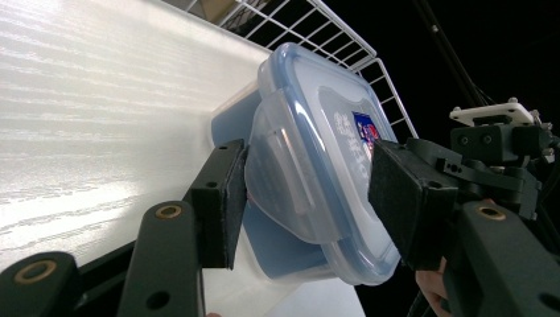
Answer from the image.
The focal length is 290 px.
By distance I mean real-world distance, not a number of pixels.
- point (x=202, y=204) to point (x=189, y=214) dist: 0.7 cm
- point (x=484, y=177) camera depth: 17.1 cm
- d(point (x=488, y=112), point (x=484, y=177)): 9.8 cm
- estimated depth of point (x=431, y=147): 16.5 cm
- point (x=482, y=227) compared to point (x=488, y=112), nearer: Point (x=482, y=227)
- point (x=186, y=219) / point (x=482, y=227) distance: 6.3 cm
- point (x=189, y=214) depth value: 6.7 cm
